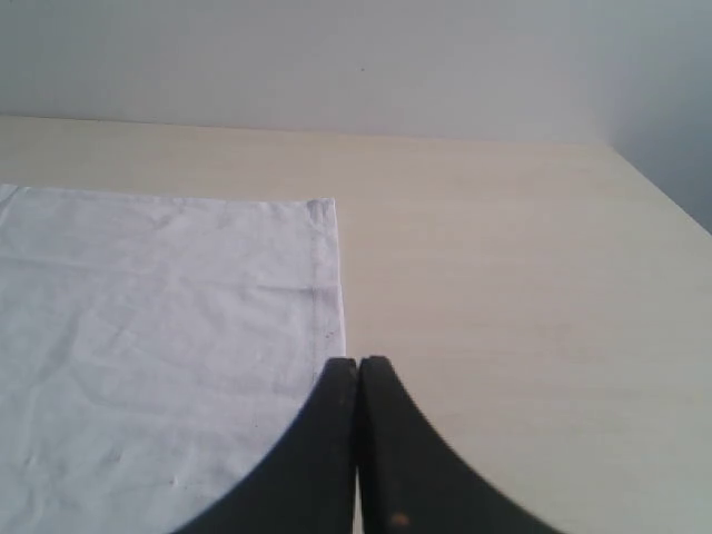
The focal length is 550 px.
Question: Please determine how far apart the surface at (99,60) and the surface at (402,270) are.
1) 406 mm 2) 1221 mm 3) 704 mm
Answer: 1

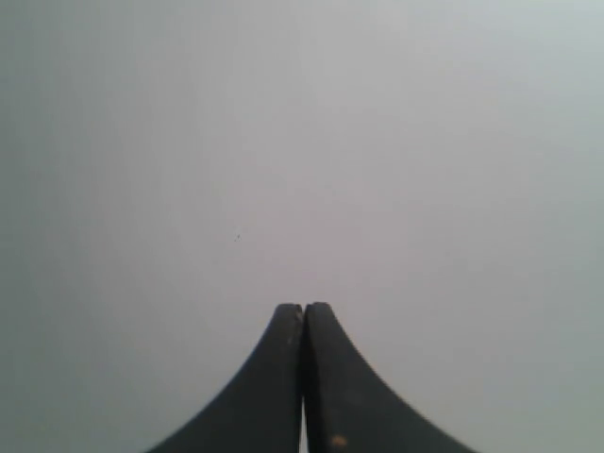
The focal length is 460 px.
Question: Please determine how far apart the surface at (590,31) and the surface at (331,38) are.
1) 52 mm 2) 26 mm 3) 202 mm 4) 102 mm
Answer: 3

